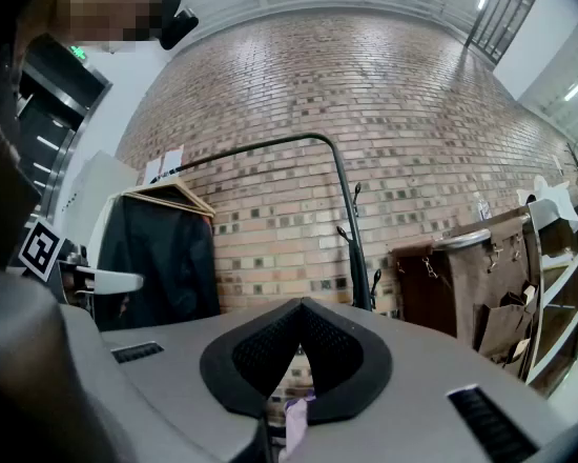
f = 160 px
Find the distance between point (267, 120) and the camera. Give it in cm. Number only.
89.2
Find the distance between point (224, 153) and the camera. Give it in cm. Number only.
64.7
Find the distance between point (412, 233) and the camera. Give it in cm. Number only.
63.4
